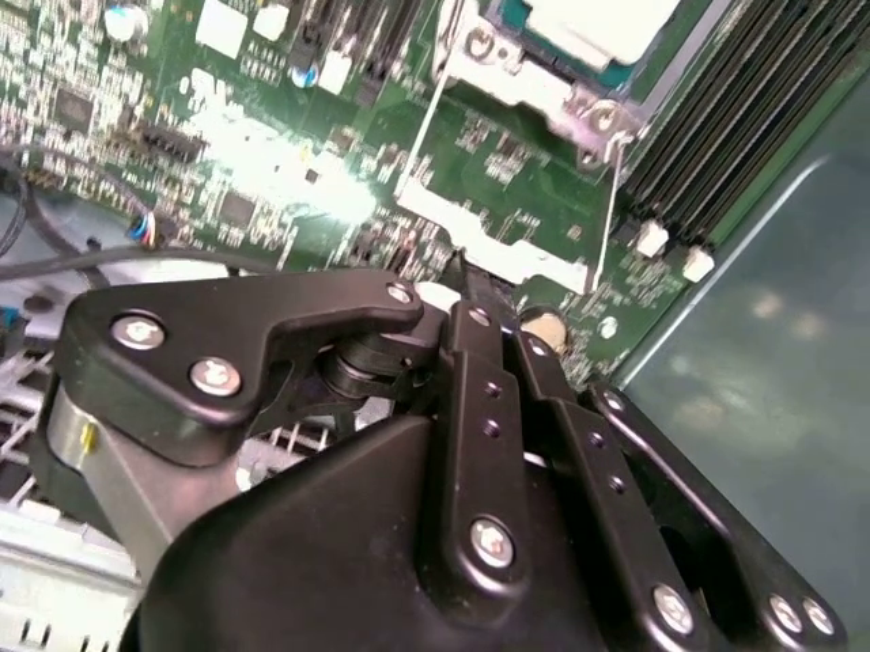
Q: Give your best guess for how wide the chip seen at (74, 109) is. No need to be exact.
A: 1cm
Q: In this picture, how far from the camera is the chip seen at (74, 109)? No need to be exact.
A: 17cm
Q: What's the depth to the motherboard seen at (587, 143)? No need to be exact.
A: 18cm
